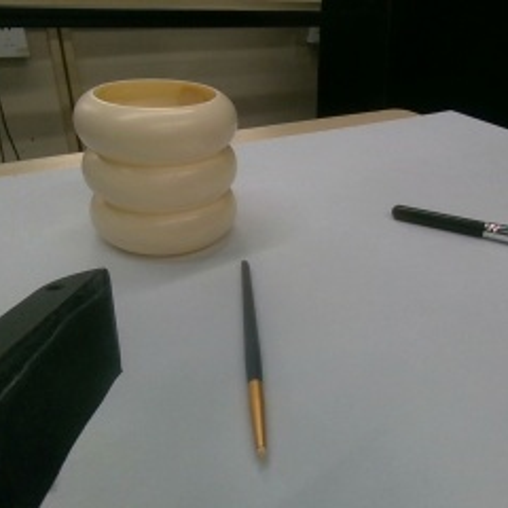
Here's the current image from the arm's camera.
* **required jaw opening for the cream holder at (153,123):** 9.6 cm
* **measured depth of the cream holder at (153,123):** 26.4 cm
